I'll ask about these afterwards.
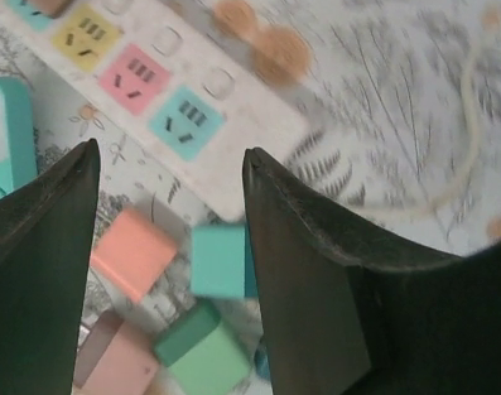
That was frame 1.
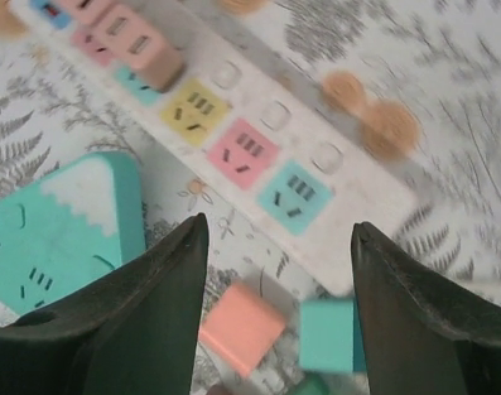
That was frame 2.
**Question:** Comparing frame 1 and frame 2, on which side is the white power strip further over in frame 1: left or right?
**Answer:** left

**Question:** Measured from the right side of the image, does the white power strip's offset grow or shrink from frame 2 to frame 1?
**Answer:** grow

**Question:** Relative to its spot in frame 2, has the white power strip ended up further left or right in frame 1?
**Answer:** left

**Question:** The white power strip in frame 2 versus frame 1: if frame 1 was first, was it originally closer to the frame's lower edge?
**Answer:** no

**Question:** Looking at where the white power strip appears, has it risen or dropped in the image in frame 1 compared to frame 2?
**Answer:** risen

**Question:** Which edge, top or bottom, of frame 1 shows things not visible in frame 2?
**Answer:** bottom

